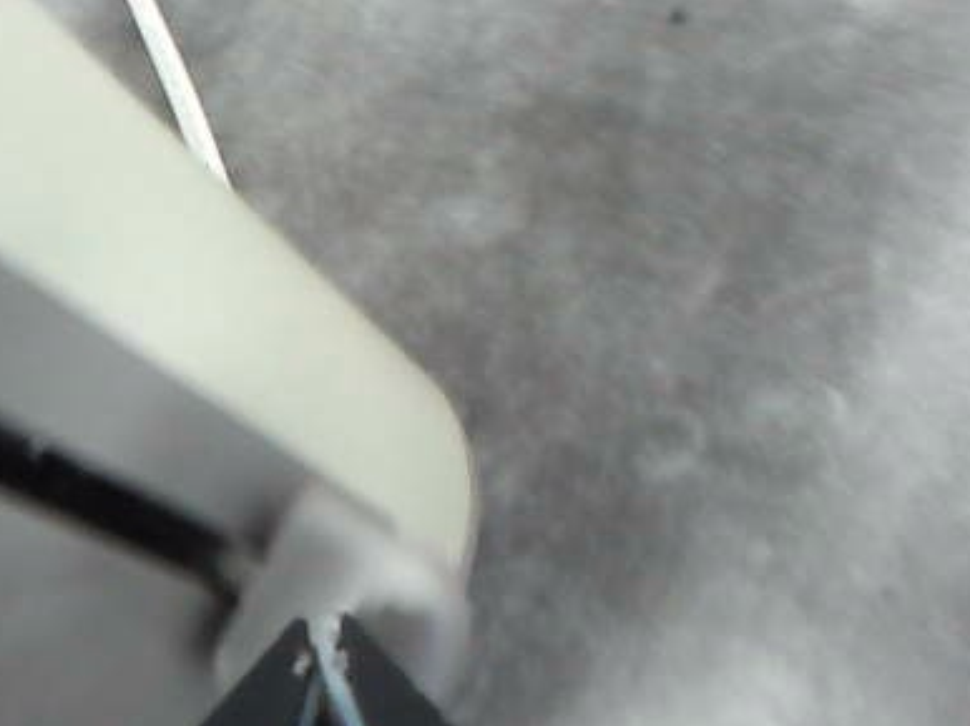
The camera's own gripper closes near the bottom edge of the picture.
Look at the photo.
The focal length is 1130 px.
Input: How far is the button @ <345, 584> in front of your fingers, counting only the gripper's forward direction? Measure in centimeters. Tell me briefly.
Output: Around 3.9 cm to go.
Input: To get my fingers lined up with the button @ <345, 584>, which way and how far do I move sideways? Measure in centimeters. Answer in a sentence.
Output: My estimate is 0.2 cm right.
